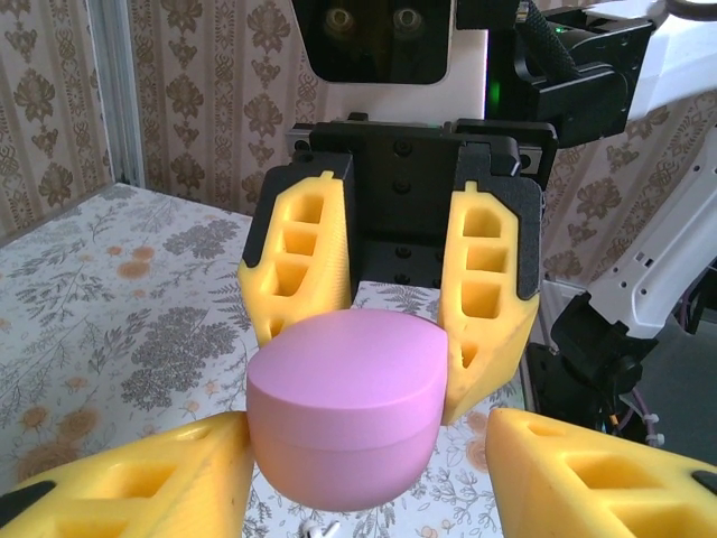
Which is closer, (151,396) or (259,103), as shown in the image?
(151,396)

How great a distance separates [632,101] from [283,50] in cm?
56.8

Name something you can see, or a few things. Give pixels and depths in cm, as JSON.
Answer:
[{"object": "case", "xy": [342, 420], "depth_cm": 7.1}]

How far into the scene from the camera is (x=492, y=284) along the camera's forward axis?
115 mm

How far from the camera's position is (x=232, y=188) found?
2.677 feet

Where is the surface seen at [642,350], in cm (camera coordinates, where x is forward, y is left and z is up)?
(42.4, -27.5, -7.9)

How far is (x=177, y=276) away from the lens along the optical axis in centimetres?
59.4

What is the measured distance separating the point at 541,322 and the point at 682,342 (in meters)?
0.234

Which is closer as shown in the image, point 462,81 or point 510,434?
point 510,434

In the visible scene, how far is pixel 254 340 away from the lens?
20.67 inches

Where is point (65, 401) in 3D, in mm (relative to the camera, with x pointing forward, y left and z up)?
(413, 284, -126)

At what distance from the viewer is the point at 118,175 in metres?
0.812

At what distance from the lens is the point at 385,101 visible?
0.502 ft

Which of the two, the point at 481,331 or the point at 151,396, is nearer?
the point at 481,331

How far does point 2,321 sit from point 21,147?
28.1 centimetres

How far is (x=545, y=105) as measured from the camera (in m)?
0.205

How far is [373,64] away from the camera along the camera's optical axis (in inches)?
4.89

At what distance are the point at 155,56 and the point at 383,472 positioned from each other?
2.696 ft
